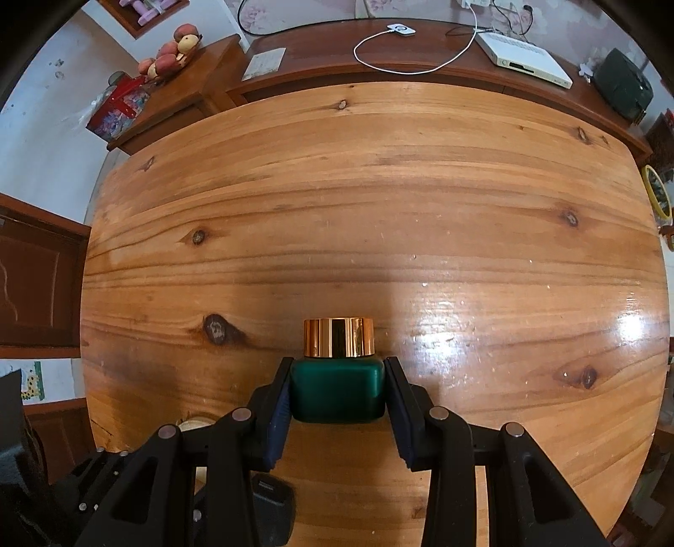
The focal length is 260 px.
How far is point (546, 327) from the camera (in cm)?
12.1
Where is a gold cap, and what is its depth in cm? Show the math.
Location: (331, 337)
Opposite edges: (304, 337), (373, 337)
Apparent span = 373 - 304 = 69 px
Physical span ≈ 2.7 cm
Distance from the camera = focal length × physical span / apparent span = 260 × 2.7 / 69 = 10.2 cm
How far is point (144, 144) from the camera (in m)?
0.594
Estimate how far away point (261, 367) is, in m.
0.145
